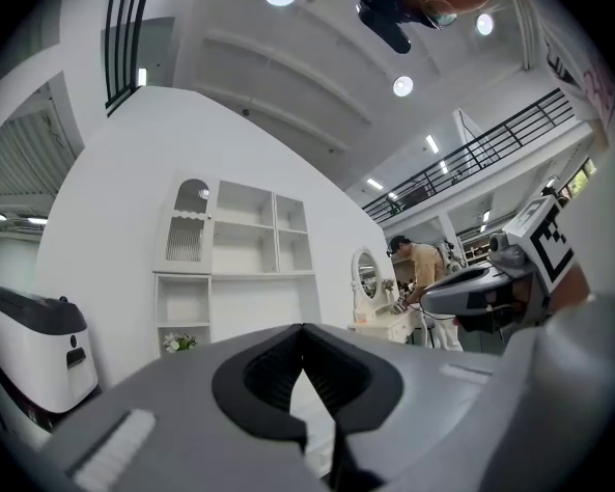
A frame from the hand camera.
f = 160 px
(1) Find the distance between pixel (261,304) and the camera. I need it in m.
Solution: 1.1 m
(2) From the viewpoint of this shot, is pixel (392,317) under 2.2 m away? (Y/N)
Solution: Y
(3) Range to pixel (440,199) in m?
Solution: 3.2 m
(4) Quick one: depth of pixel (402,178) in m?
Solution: 5.1 m
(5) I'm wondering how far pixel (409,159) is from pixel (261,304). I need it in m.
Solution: 6.7 m
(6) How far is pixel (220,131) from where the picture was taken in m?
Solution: 1.3 m
